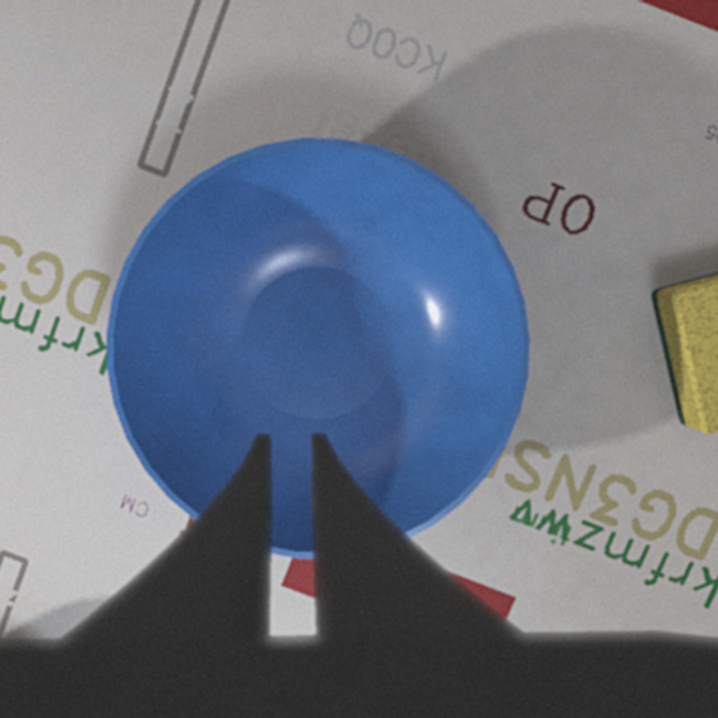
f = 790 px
Question: Which one's closer to my fingers, point <14, 374> or the bowl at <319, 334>?
a: the bowl
b: point <14, 374>
Answer: a

Question: Estimate the straight-line distance from the gripper tips to point <528, 385>.
a: 594 mm
b: 296 mm
Answer: b

